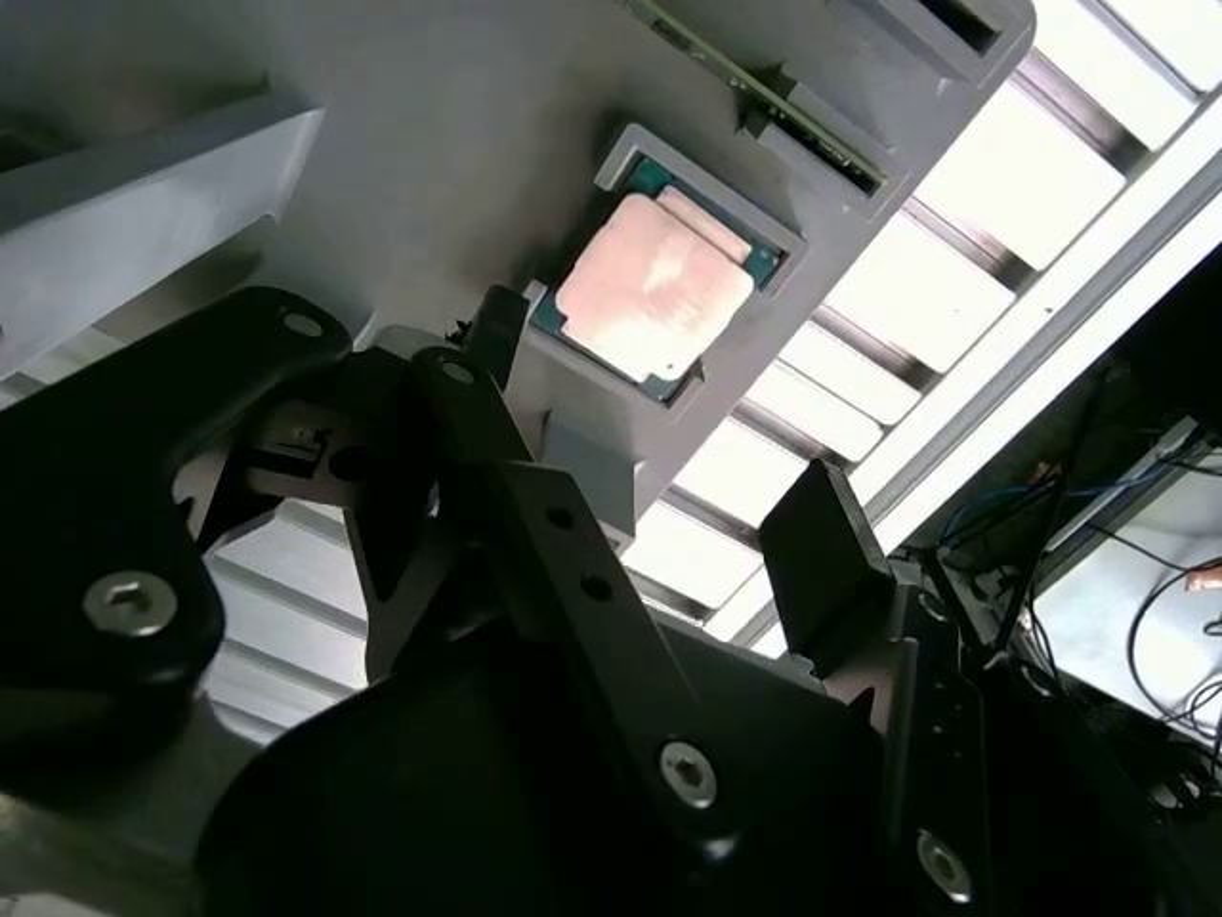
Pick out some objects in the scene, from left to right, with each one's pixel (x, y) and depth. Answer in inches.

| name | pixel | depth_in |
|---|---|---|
| computer processor chip | [650, 293] | 8.0 |
| green memory module | [818, 140] | 6.8 |

